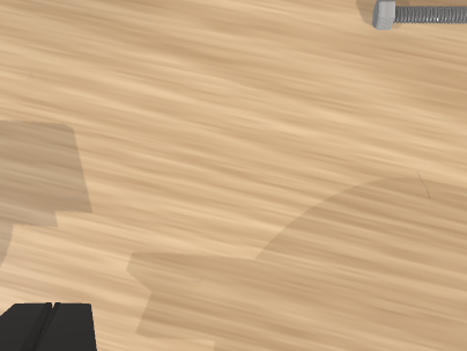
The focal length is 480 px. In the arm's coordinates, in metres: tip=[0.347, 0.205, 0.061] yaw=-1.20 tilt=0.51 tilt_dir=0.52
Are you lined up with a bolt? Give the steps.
Bolt: at (432, 14)
Spot straight below the gripper: (89, 289)
Error right in the image ~ 0.102 m
Error up in the image ~ 0.081 m
Image right, in the arm's axes = (cos(yaw), sin(yaw)) = (cos(-1.20), sin(-1.20)) = (0.362, -0.932)
Image up, in the arm's axes = (-sin(yaw), cos(yaw)) = (0.932, 0.362)
Move = error right * image right + error up * image up = 0.102 * (0.362, -0.932) + 0.081 * (0.932, 0.362) = (0.112, -0.066) m
Goal = tip + move = (0.347, 0.205) + (0.112, -0.066) = (0.459, 0.139) m
Distance to move = sqrt(0.112**2 + (-0.066)**2) = 0.130 m
Lined up (within 0.02 m)? 0.130 >= 0.02, so no
